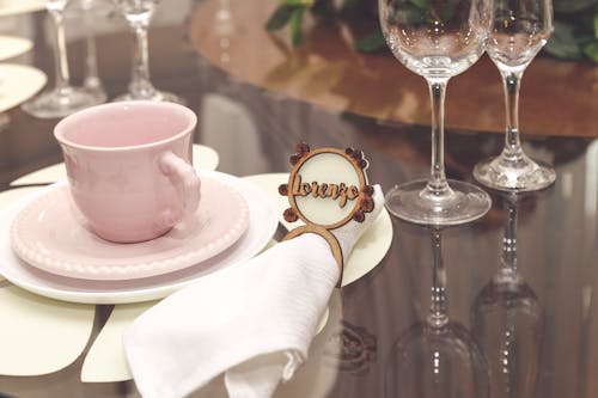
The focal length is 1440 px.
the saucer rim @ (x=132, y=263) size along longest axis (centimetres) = 14.4
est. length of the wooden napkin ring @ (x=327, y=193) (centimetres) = 8.8
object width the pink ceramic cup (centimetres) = 9.1
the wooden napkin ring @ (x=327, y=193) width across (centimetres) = 5.9
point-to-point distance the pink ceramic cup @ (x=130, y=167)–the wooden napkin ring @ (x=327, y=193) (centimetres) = 12.5
